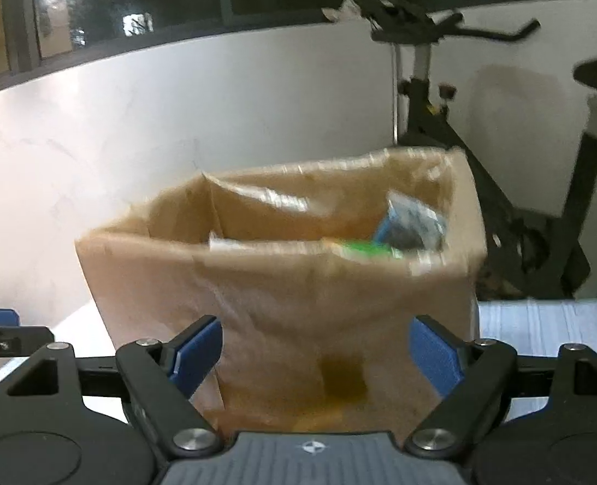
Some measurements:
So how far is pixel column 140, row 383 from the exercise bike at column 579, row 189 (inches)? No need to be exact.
41in
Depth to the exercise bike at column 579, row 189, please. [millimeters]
816mm
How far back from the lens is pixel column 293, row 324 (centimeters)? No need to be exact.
23cm
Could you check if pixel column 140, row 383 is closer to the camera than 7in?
Yes
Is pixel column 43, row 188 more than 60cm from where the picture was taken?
Yes
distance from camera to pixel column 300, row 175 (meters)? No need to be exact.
0.43m
